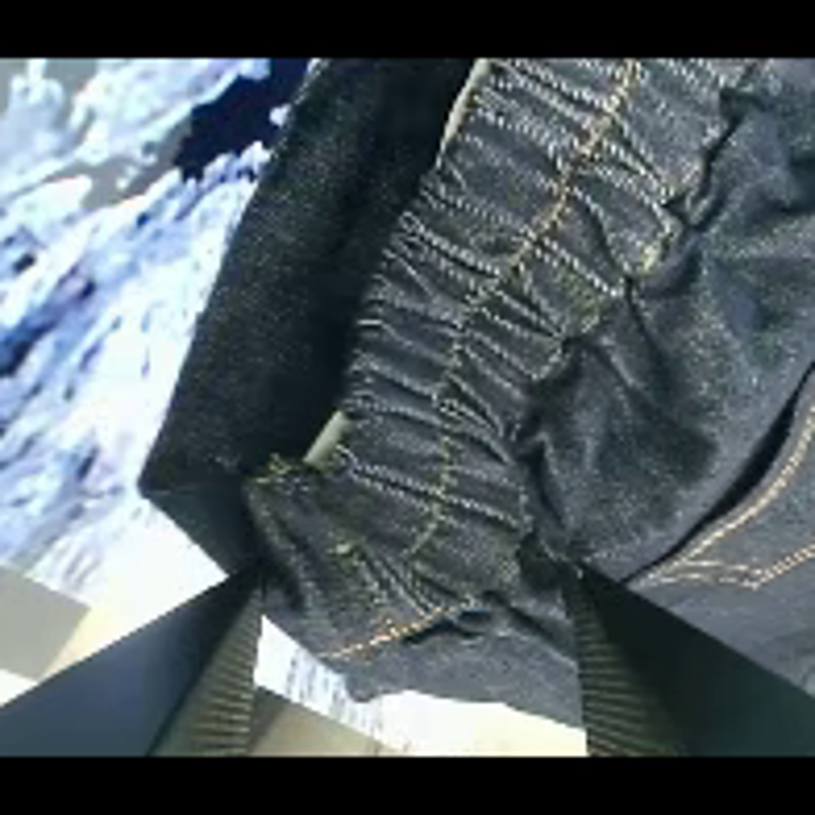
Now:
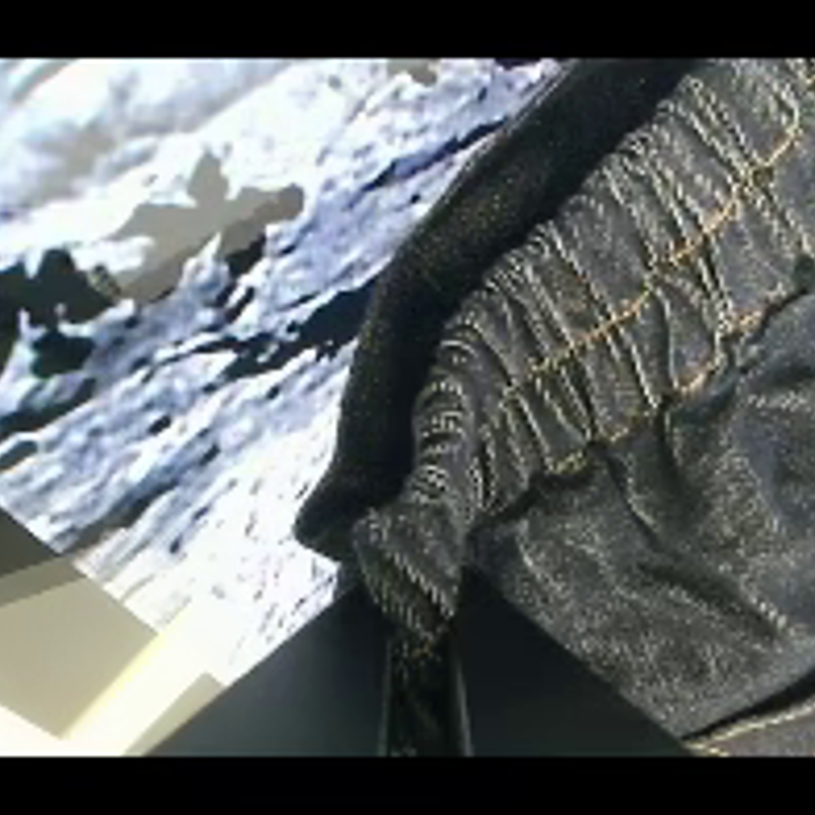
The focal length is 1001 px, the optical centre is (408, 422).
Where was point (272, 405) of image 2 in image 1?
[139, 234]
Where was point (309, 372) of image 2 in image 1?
[174, 194]
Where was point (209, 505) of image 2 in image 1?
[92, 350]
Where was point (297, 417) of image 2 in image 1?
[170, 246]
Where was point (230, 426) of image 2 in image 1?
[96, 260]
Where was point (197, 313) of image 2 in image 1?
[28, 134]
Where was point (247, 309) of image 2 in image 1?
[86, 126]
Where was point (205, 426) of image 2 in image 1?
[68, 262]
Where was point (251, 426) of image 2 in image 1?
[120, 259]
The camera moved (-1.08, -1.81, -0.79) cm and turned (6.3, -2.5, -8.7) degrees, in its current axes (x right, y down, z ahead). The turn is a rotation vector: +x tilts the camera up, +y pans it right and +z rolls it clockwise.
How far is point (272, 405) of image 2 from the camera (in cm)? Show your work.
Same point in image 1: (139, 234)
Lens distortion: small
Without the rotation = (139, 234) rotated by (-6.3, 2.5, 8.7) degrees = (212, 313)
Disparity in y = 313 - 405 = -92 px
Pixels from centre = 313 - 422 = -109 px
Depth = (focal length * move down - pixels from centre * move ahead) / disparity = (1001 * (-1.81) - (-109) * (-0.79)) / (-92) = (-1811.81 - 86.11) / (-92) = -1897.92 / (-92) = 20.6 cm
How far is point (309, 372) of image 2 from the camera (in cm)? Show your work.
Same point in image 1: (174, 194)
Lens distortion: small
Without the rotation = (174, 194) rotated by (-6.3, 2.5, 8.7) degrees = (252, 280)
Disparity in y = 280 - 372 = -92 px
Pixels from centre = 280 - 422 = -142 px
Depth = (focal length * move down - pixels from centre * move ahead) / disparity = (1001 * (-1.81) - (-142) * (-0.79)) / (-92) = (-1811.81 - 112.18) / (-92) = -1923.99 / (-92) = 20.9 cm
